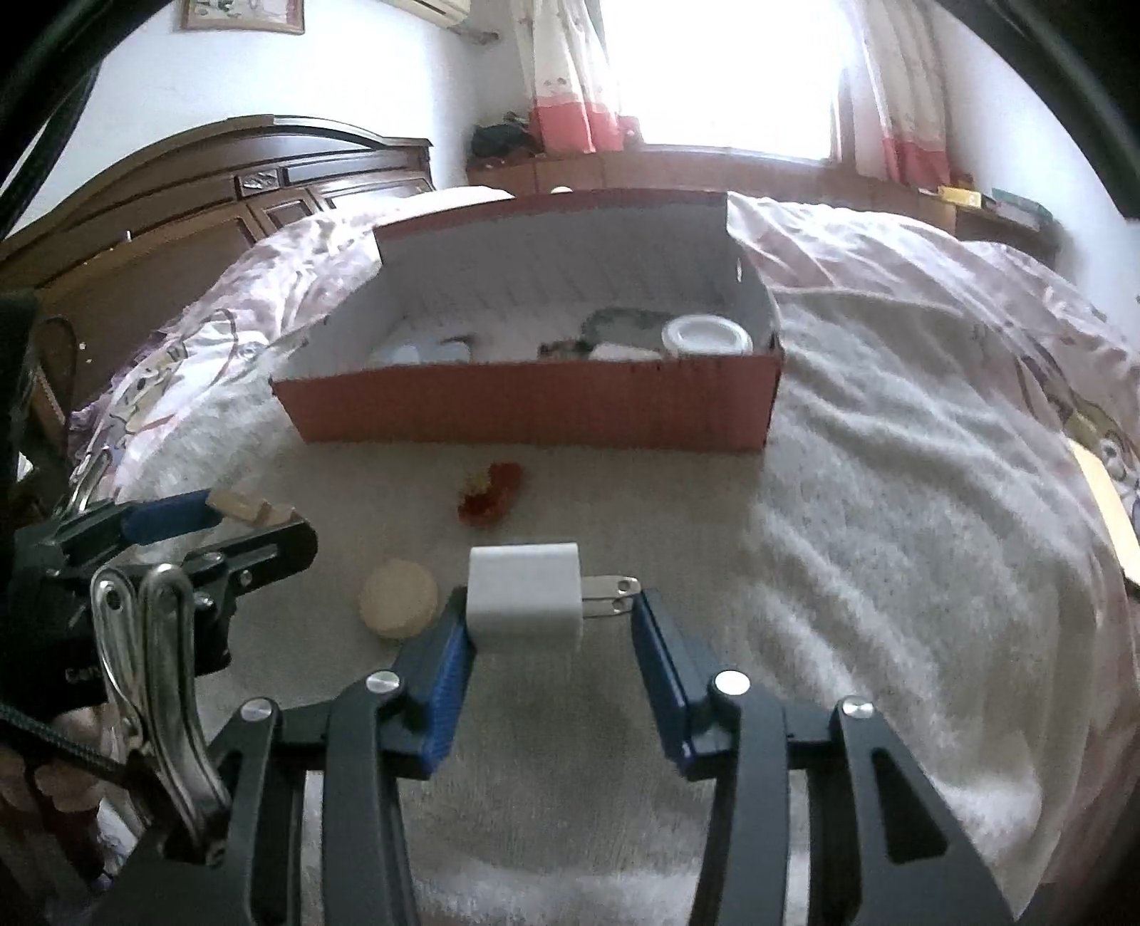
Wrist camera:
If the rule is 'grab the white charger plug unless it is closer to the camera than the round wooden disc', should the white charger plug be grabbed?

no

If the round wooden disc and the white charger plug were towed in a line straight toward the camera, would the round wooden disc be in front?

no

